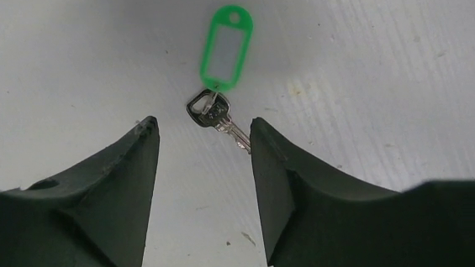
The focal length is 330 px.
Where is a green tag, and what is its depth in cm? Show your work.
Pixel: (232, 25)
Opposite edges: (214, 91), (237, 6)
Apparent span = √((237 − 214)² + (91 − 6)²) = 88 px
Actual span ≈ 5.0 cm
Distance = focal length × actual span / apparent span = 330 × 5.0 / 88 = 18.8 cm
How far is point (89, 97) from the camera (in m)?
0.207
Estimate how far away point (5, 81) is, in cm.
21.5
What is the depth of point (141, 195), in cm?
11.1
